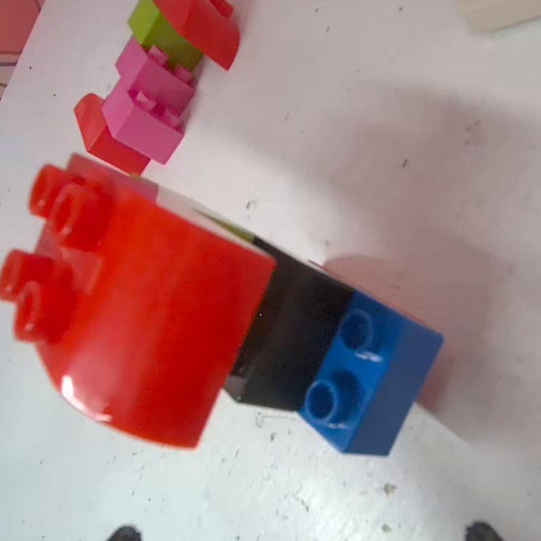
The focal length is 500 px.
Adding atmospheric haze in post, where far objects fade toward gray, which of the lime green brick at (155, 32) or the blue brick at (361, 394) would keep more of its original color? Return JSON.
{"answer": "the blue brick"}
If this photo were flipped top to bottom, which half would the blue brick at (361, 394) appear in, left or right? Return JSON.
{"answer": "right"}
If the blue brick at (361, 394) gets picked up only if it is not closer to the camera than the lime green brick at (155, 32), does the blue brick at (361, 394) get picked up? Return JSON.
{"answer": "no"}
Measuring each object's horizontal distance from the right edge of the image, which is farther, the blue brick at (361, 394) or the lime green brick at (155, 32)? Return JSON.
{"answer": "the lime green brick"}
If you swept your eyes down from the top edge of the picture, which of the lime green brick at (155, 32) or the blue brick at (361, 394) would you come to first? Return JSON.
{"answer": "the lime green brick"}
